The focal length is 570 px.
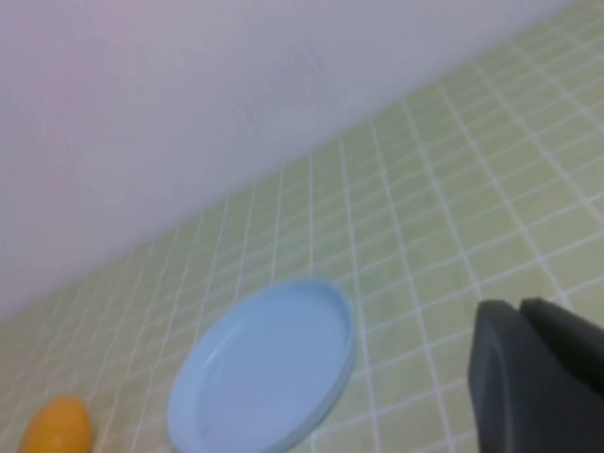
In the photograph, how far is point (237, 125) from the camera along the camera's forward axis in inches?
30.52

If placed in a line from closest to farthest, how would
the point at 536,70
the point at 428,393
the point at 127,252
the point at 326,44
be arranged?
the point at 428,393, the point at 536,70, the point at 326,44, the point at 127,252

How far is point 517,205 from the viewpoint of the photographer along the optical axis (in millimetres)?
471

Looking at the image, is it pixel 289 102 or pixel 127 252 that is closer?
pixel 289 102

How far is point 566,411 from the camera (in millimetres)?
75

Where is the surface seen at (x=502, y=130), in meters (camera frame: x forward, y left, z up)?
(0.565, -0.198, 0.106)

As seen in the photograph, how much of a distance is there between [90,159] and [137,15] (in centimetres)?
22.2

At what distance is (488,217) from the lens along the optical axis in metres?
0.480

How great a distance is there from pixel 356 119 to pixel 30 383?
561 mm

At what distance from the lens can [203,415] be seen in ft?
1.633

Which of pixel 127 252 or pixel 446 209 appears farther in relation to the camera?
pixel 127 252

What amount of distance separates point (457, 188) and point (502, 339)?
0.460 m

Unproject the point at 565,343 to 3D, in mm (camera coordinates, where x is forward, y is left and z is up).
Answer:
(97, -45, -18)

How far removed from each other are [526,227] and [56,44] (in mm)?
597

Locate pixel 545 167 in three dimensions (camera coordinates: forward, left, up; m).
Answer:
(0.486, -0.207, 0.060)

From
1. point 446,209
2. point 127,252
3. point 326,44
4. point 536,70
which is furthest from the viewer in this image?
point 127,252

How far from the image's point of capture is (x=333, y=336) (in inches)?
18.77

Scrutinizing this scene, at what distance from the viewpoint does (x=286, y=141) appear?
0.790m

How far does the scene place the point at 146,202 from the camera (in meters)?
0.862

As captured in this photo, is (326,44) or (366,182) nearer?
(366,182)

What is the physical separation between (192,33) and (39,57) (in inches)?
7.93

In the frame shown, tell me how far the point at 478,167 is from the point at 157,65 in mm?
422

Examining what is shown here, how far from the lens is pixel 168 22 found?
2.276ft
